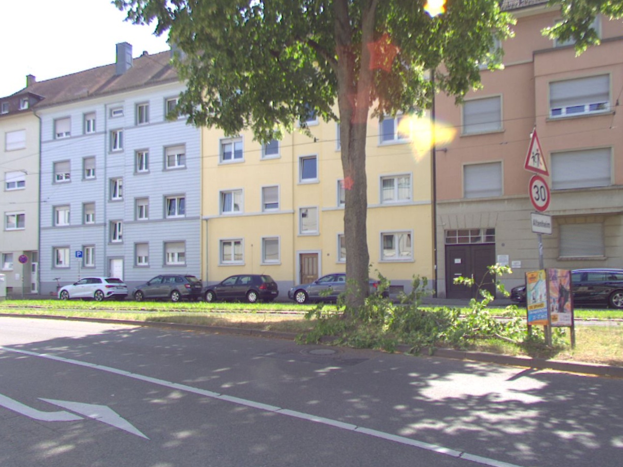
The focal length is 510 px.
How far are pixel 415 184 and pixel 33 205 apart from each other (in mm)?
28761

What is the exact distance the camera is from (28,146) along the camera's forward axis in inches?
1545

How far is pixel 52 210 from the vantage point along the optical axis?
1487 inches

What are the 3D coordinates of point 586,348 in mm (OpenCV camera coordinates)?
(3966, 1612, 7257)

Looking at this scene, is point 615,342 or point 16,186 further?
point 16,186

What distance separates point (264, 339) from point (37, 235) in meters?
34.2

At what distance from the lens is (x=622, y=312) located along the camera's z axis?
13.8 metres

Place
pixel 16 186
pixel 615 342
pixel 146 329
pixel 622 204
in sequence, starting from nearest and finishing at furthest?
1. pixel 615 342
2. pixel 146 329
3. pixel 622 204
4. pixel 16 186

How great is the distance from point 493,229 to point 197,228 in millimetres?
17663

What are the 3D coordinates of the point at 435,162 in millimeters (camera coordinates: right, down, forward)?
(6301, -3492, 26106)

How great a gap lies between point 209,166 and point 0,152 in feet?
65.6

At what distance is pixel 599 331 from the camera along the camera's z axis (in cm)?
977

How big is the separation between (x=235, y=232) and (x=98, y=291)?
27.6ft

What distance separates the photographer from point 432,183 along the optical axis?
86.0 ft

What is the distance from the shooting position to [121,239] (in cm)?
3485

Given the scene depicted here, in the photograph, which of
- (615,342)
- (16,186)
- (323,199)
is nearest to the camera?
(615,342)

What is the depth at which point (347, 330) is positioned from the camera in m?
10.00

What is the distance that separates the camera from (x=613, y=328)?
10411 millimetres

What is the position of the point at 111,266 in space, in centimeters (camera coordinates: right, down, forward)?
(-1374, 224, 3544)

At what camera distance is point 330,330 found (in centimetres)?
969

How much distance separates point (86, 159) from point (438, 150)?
24.7 m

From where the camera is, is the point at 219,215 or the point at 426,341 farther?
the point at 219,215
